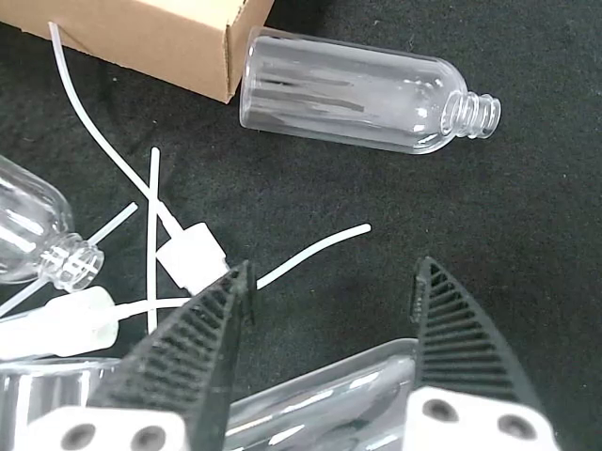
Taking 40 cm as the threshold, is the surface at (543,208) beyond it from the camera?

no

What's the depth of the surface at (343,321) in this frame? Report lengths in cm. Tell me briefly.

The camera is separated from the surface at (343,321) by 18.5 cm.

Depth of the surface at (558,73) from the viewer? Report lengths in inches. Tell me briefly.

The surface at (558,73) has a depth from the camera of 9.2 in.

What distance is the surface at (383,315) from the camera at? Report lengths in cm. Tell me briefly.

The range from the camera to the surface at (383,315) is 18.7 cm.

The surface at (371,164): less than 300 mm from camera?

yes

